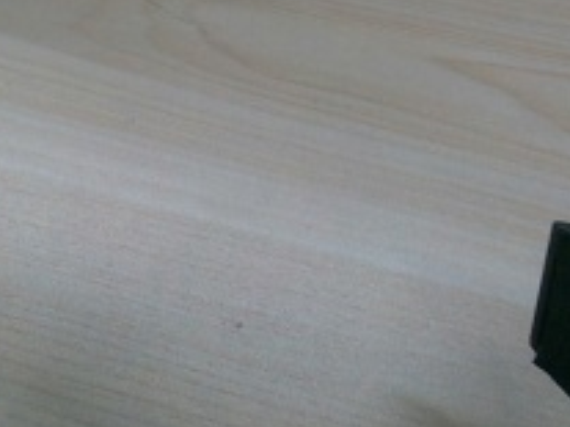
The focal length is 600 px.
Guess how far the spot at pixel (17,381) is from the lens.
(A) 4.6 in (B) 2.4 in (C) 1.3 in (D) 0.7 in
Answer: (A)
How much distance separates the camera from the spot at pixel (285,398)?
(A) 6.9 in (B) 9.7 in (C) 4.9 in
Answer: (C)
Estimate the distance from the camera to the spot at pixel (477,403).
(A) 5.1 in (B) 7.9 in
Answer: (A)
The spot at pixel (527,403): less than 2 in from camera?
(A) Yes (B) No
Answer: (B)
